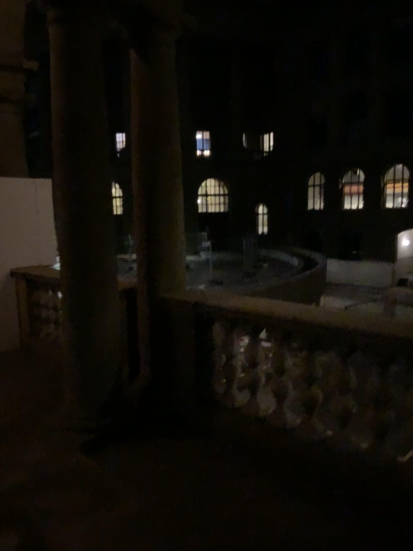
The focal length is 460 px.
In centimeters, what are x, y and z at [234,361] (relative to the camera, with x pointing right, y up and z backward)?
(20, -65, -324)

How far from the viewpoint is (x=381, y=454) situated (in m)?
2.55

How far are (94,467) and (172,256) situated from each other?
5.31ft

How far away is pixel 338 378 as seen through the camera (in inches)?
106

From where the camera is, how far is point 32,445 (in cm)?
323

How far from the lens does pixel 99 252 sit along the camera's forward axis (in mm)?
3197

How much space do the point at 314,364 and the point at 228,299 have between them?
0.76 meters

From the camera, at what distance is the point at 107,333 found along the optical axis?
11.0 ft

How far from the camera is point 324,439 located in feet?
9.12

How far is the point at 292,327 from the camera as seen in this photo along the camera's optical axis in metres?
2.79

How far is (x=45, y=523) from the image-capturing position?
2.43 metres

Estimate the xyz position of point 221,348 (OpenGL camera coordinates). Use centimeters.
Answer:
(12, -58, -338)

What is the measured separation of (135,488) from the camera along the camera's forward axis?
2.69 m

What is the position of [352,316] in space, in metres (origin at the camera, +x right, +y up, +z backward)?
(0.81, -0.26, -2.54)
